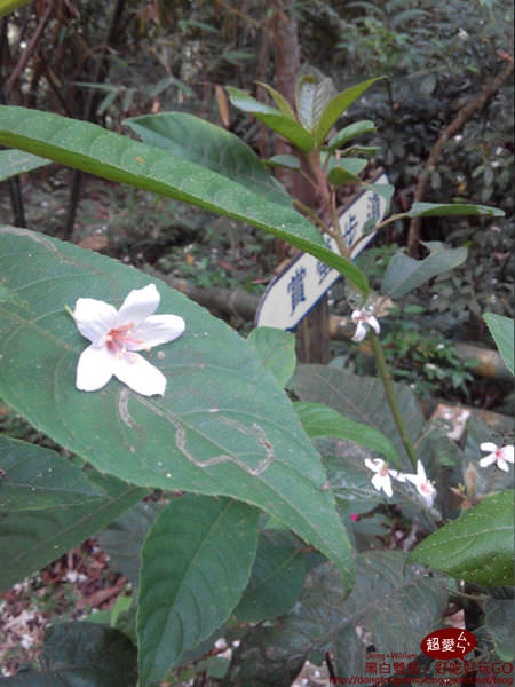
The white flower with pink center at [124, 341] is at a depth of 11.7 inches.
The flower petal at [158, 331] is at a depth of 12.0 inches.
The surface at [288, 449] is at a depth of 11.0 inches.
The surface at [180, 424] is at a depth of 11.0 inches.
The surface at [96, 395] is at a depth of 11.1 inches.
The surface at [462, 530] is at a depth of 13.8 inches.
